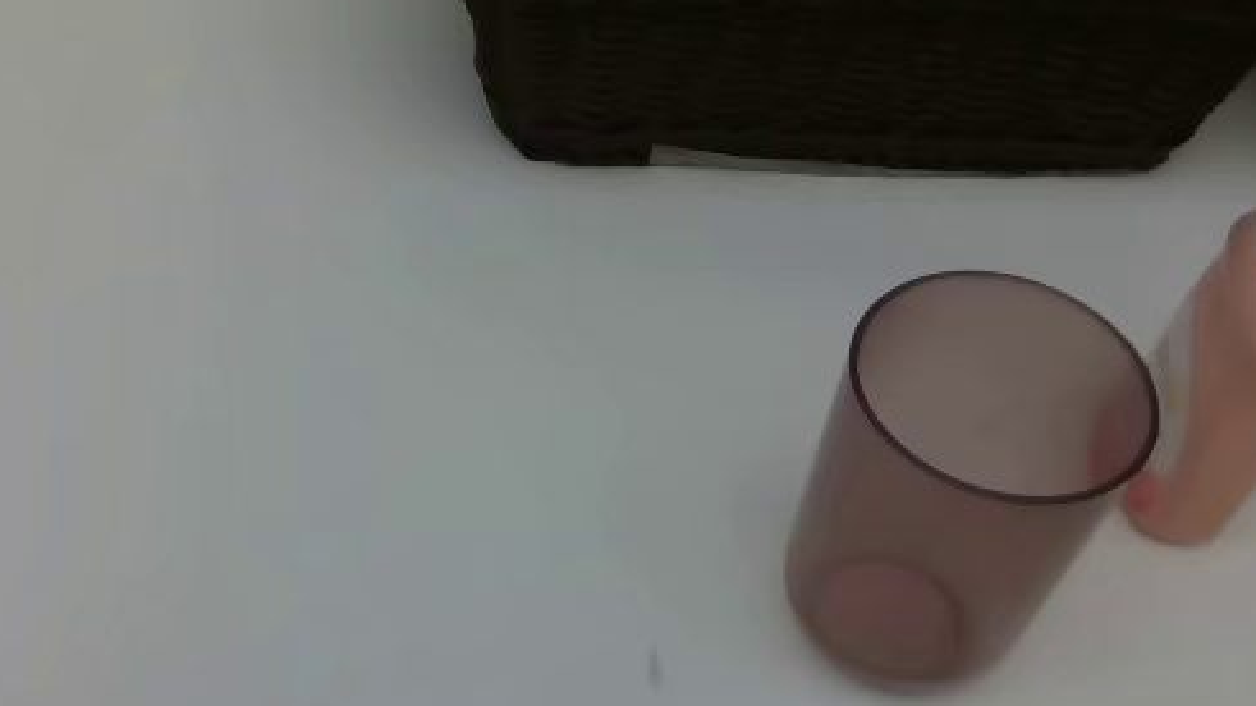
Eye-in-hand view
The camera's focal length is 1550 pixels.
[INFO] the mauve cup at column 993, row 413_width (centimeters): 6.9
[INFO] the mauve cup at column 993, row 413 measured length (centimeters): 11.3
[INFO] the pink bottle at column 1221, row 364 depth value (centimeters): 42.5
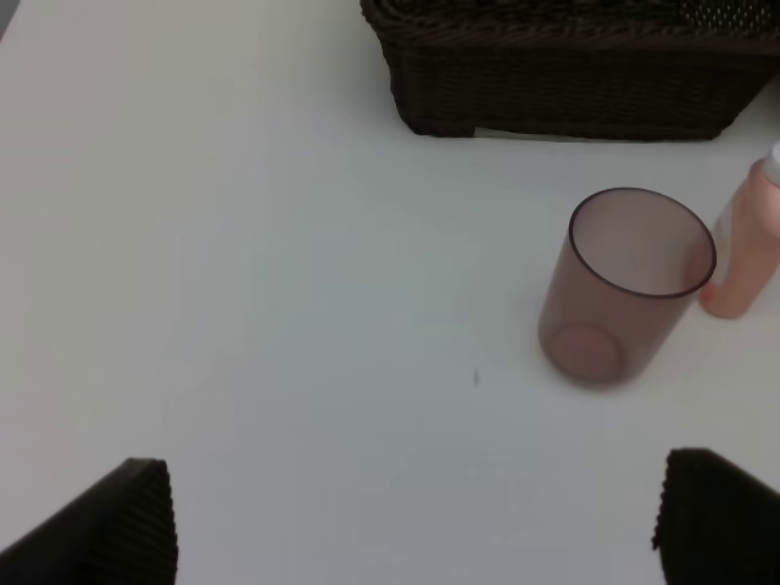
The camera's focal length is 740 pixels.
[INFO] the mauve cup at column 638, row 255 depth value (centimeters): 41.2
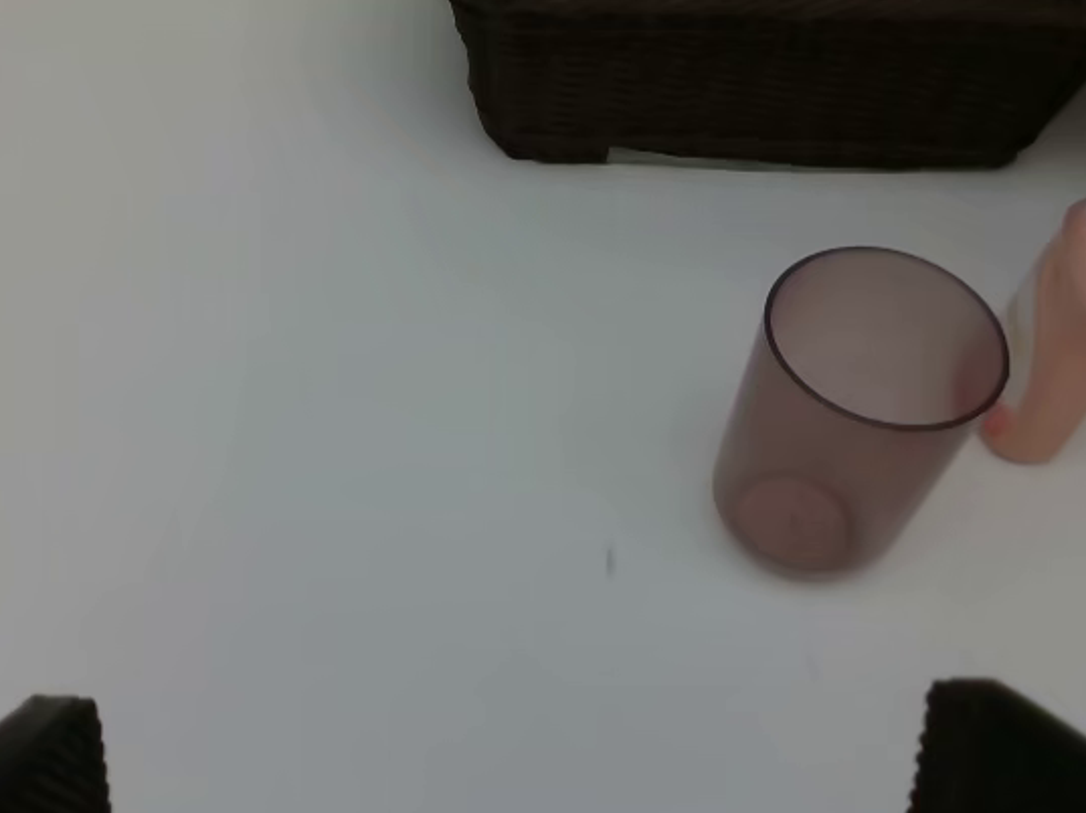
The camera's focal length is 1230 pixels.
[INFO] the pink bottle at column 1062, row 308 depth value (centimeters): 42.1
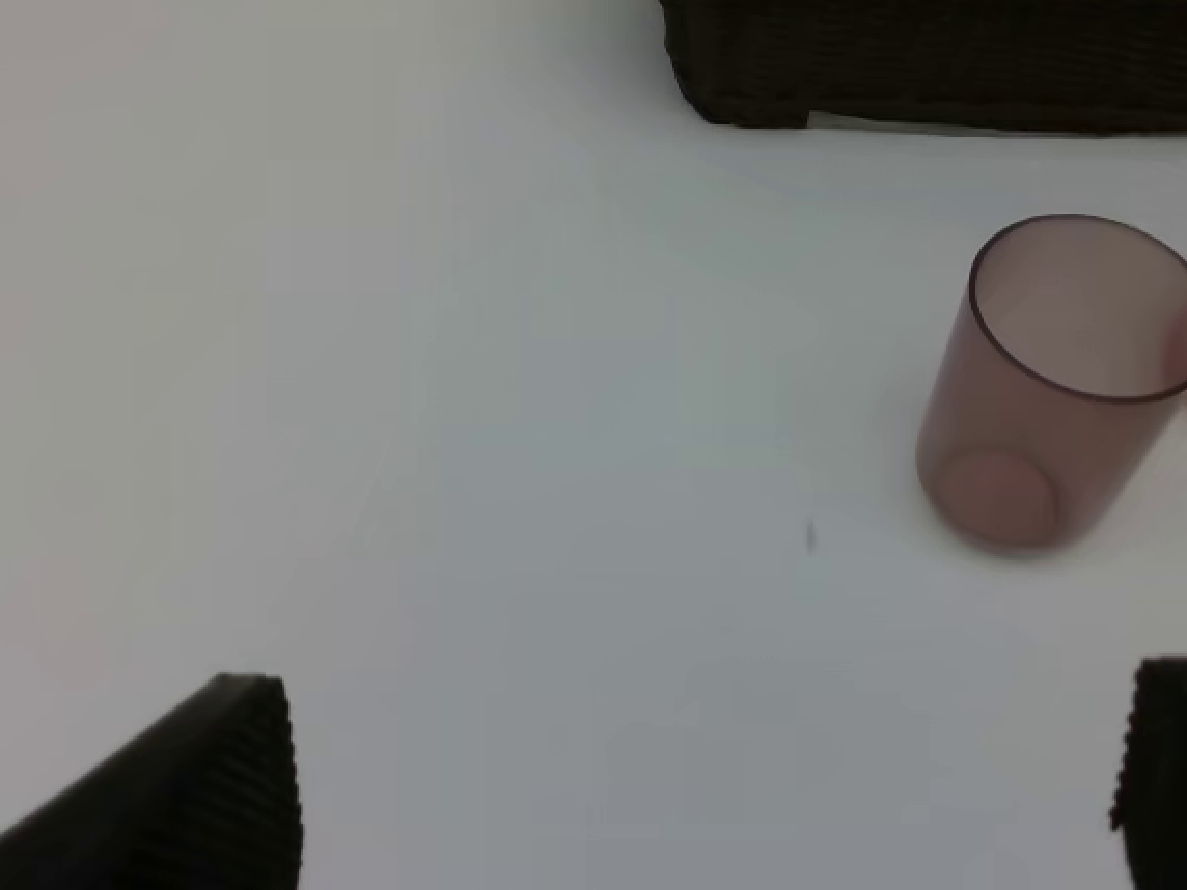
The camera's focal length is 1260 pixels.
[INFO] the mauve cup at column 1086, row 328 depth value (centimeters): 41.2
